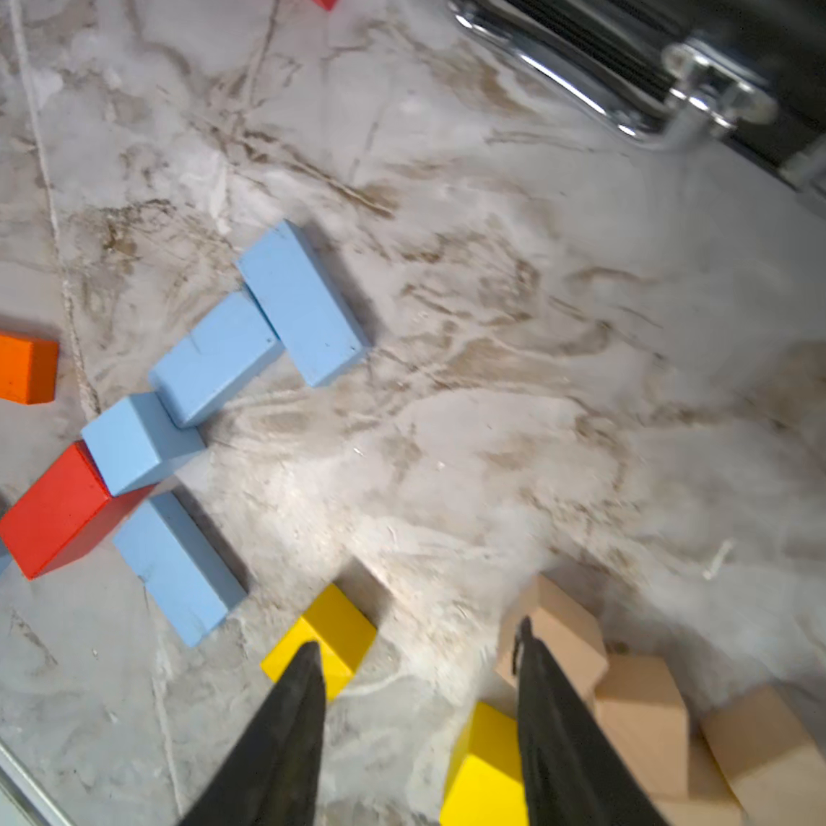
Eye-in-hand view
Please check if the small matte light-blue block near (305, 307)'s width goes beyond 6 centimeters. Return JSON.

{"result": false}

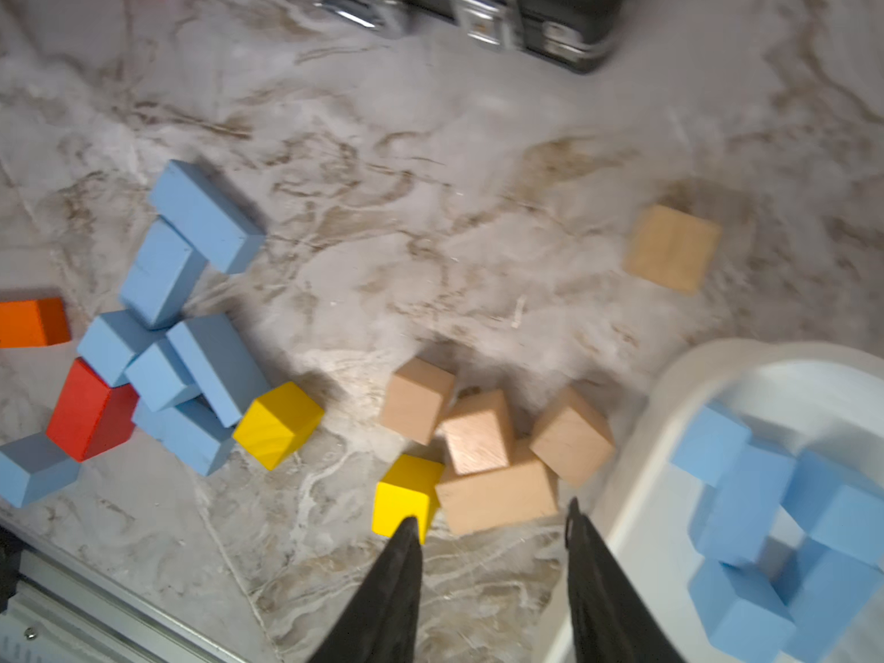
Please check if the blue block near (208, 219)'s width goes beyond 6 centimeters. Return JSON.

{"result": false}

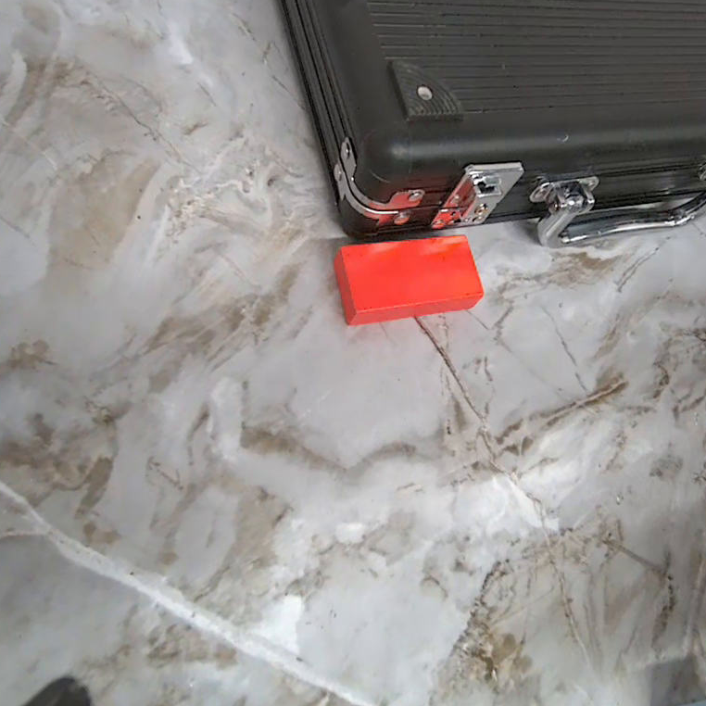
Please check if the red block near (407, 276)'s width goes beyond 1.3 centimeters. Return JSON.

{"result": true}

